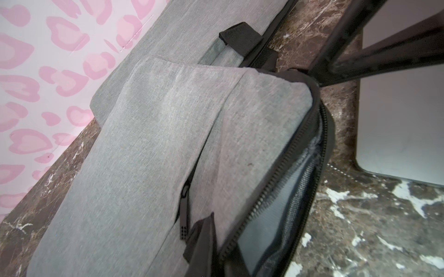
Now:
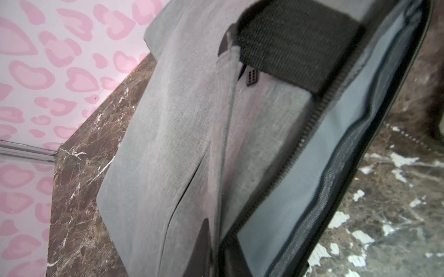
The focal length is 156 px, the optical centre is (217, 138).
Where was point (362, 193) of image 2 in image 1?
[309, 237]
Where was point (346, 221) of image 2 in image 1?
[300, 272]
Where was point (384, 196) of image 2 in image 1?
[328, 237]
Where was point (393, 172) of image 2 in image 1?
[331, 208]
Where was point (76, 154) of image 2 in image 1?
[21, 226]
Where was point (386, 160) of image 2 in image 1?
[323, 196]
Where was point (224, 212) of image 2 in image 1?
moved
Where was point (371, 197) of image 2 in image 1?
[318, 240]
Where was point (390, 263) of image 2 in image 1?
out of view
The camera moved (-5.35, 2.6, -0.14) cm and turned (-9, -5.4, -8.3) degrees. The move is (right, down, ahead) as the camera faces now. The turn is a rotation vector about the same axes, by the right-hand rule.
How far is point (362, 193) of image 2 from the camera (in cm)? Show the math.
Same point in image 1: (309, 237)
Lens distortion: small, but non-square pixels can throw off triangulation
Depth by eye ≈ 15.3 cm
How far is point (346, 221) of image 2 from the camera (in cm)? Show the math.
Same point in image 1: (300, 272)
Lens distortion: small, but non-square pixels can throw off triangulation
Depth by eye ≈ 15.2 cm
